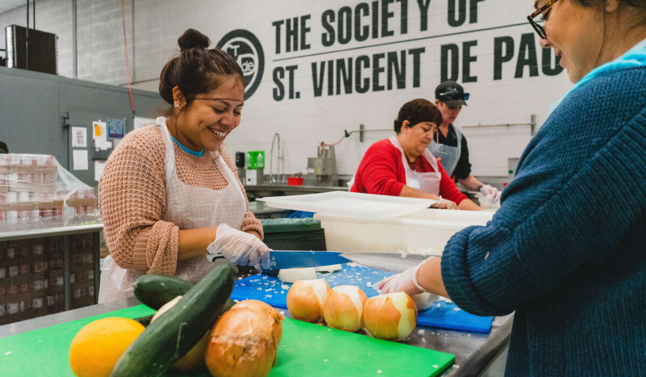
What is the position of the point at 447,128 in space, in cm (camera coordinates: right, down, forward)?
(109, -52, 391)

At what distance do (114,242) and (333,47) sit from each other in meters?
4.86

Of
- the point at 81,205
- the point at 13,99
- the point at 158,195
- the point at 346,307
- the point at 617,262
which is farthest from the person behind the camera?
the point at 13,99

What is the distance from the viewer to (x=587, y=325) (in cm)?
70

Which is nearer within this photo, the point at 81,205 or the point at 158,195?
the point at 158,195

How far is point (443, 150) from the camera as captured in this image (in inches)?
156

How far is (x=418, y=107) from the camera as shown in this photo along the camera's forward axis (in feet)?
9.68

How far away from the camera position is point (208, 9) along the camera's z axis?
6.68m

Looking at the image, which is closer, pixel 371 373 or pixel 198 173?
pixel 371 373

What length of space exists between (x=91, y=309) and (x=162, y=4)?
6902mm

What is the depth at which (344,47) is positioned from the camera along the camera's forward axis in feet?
18.7

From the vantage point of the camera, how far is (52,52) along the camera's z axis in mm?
4762

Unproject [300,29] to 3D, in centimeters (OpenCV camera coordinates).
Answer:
(-31, -213, 601)

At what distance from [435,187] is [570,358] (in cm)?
254

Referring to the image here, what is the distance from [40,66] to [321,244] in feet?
14.1

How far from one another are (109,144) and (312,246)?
4.12 m

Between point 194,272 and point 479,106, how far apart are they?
4137 millimetres

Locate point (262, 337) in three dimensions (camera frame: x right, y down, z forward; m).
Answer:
(-0.10, 0.24, 0.72)

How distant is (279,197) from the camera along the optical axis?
2.08 metres

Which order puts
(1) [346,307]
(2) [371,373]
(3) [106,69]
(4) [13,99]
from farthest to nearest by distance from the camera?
(3) [106,69]
(4) [13,99]
(1) [346,307]
(2) [371,373]

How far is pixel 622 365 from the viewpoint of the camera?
2.20 feet

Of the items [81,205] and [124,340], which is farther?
[81,205]

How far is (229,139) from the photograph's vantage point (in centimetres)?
677
